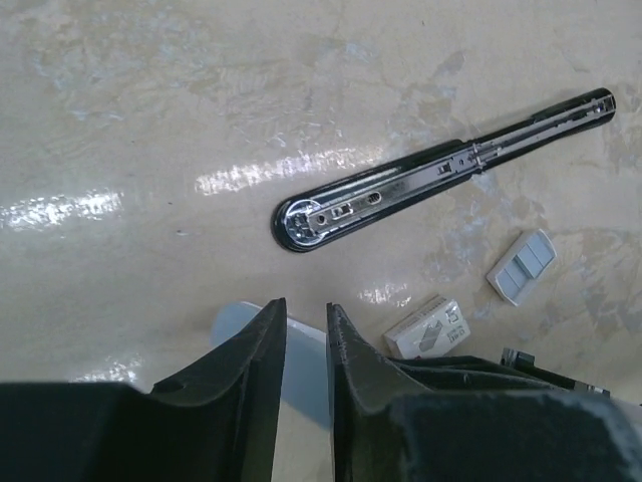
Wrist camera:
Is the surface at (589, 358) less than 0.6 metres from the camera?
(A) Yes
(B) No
(A)

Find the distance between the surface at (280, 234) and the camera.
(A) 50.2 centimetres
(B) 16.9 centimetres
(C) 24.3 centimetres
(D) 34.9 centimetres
(C)

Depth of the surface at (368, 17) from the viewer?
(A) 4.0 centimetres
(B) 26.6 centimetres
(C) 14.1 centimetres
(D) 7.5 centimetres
(B)

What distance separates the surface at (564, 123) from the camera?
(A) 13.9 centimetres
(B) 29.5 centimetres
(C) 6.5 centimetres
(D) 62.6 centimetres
(B)

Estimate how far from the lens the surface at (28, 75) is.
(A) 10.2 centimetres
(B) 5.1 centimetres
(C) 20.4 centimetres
(C)

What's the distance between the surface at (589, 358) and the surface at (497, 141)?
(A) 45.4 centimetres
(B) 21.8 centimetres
(B)

